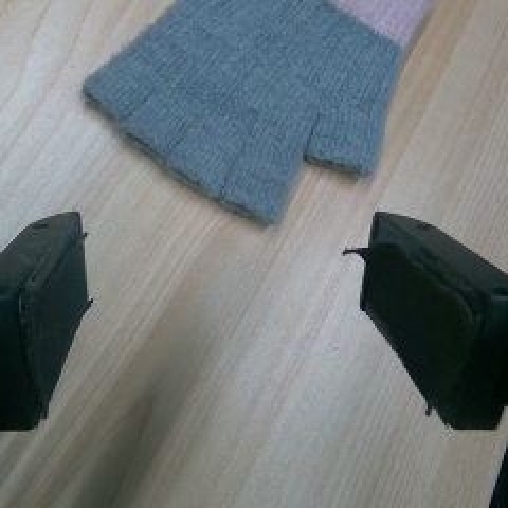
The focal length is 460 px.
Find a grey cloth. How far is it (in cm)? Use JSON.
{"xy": [246, 89], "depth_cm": 19.2}
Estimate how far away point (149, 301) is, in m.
0.17
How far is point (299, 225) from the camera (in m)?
0.18
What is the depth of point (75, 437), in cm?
14.9
